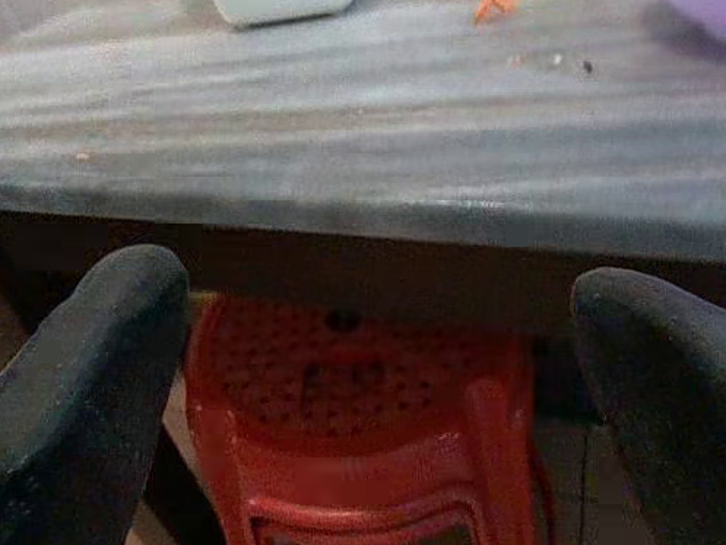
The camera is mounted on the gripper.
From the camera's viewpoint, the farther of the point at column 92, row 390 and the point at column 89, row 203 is the point at column 89, row 203.
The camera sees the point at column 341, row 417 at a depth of four hundred fifty millimetres.
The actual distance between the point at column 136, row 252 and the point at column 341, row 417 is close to three hundred seventy-six millimetres.
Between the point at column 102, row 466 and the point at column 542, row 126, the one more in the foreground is the point at column 102, row 466.
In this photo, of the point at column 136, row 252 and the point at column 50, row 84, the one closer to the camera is the point at column 136, row 252.
